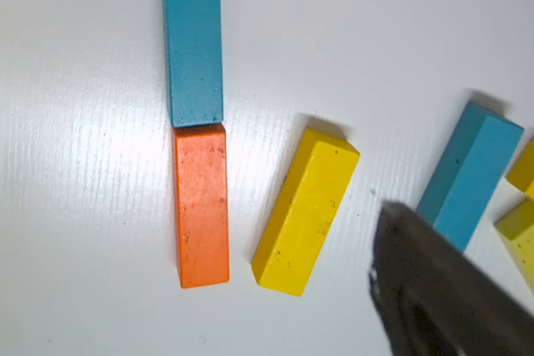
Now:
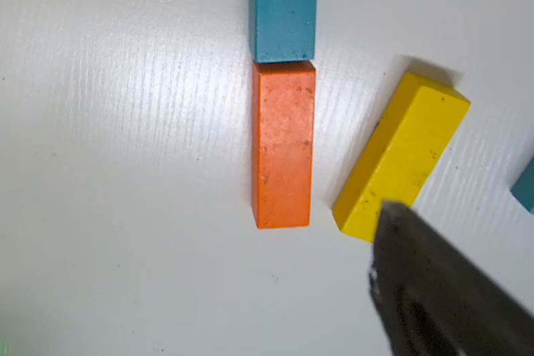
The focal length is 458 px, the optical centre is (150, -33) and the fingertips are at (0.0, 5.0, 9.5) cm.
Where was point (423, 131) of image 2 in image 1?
[322, 182]
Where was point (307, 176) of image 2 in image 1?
[224, 232]
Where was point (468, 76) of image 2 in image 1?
[356, 129]
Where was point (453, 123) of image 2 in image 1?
[347, 173]
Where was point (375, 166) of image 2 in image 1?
[284, 218]
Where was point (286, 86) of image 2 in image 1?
[200, 148]
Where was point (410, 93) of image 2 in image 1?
[309, 147]
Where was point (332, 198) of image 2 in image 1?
[250, 252]
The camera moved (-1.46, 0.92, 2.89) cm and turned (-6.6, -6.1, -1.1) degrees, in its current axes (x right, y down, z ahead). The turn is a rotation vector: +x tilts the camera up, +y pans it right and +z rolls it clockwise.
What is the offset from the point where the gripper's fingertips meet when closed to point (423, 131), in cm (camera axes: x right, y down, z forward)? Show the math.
Match in image 1: (322, 182)
Lens distortion: small
Without the rotation = (322, 182) rotated by (6.6, 6.1, 1.1) degrees = (367, 132)
Disparity in x = 367 - 423 = -56 px
Pixels from centre = 367 - 150 = 217 px
Depth = (focal length * move right - pixels from centre * move ahead) / disparity = (458 * (-1.46) - 217 * 2.89) / (-56) = (-668.68 - 627.13) / (-56) = -1295.81 / (-56) = 23.1 cm
Right of the camera: about 13.7 cm
Down from the camera: about 7.8 cm
From the fingertips = (right, down, depth) - fingertips = (13.7, 7.8, 23.1) - (0.0, 5.0, 9.5) = (13.7, 2.8, 13.6) cm
Would the fingertips close on that exact spot? no
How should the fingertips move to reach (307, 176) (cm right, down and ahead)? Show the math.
Match in image 1: (224, 232)
Lens distortion: small
Without the rotation = (224, 232) rotated by (6.6, 6.1, 1.1) degrees = (265, 172)
Disparity in x = 265 - 307 = -42 px
Pixels from centre = 265 - 150 = 115 px
Depth = (focal length * move right - pixels from centre * move ahead) / disparity = (458 * (-1.46) - 115 * 2.89) / (-42) = (-668.68 - 332.35) / (-42) = -1001.03 / (-42) = 23.8 cm
Right of the camera: about 8.1 cm
Down from the camera: about 10.2 cm
From the fingertips = (right, down, depth) - fingertips = (8.1, 10.2, 23.8) - (0.0, 5.0, 9.5) = (8.1, 5.2, 14.3) cm
Would the fingertips close on that exact spot? no
